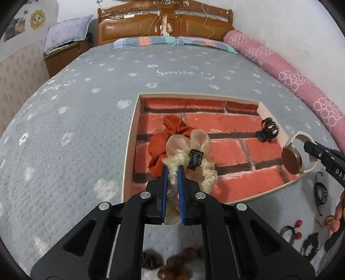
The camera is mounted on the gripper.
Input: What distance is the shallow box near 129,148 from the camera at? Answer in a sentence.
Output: The shallow box near 129,148 sits 7.2 inches from the camera.
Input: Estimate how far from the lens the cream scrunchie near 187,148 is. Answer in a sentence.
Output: The z-distance from the camera to the cream scrunchie near 187,148 is 5.3 inches.
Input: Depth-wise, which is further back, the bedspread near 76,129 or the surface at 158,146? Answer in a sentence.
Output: Between the bedspread near 76,129 and the surface at 158,146, the one lying at greater depth is the bedspread near 76,129.
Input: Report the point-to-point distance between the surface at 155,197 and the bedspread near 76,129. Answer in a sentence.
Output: As the crow flies, the surface at 155,197 to the bedspread near 76,129 is 10.6 inches.
